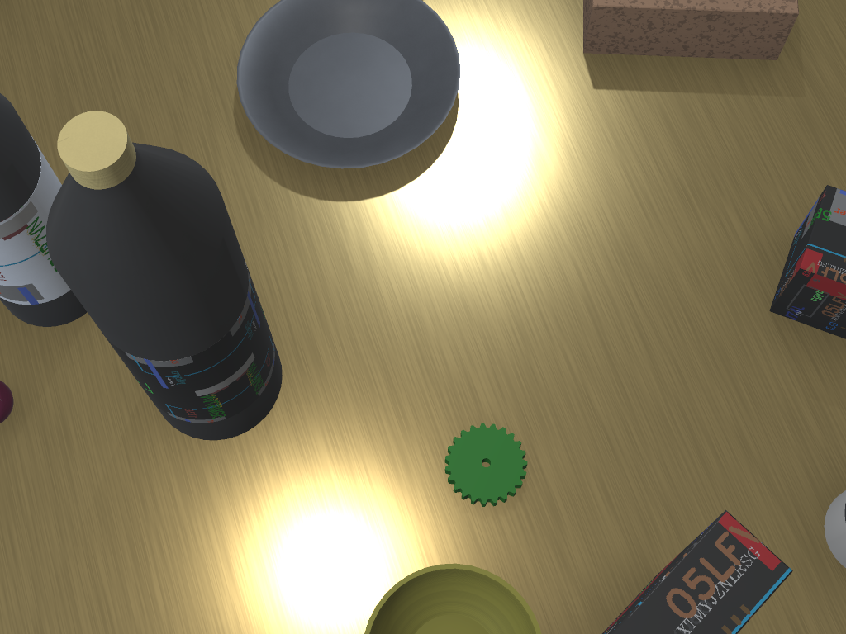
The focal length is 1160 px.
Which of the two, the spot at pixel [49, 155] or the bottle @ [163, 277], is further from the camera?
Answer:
The spot at pixel [49, 155].
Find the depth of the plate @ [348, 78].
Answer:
86.8 centimetres.
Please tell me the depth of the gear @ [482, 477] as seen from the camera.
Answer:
74.7 centimetres.
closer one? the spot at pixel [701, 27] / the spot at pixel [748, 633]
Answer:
The spot at pixel [748, 633].
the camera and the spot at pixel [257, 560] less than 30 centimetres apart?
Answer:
No.
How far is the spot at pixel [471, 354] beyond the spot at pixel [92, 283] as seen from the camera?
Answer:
24.2 centimetres.
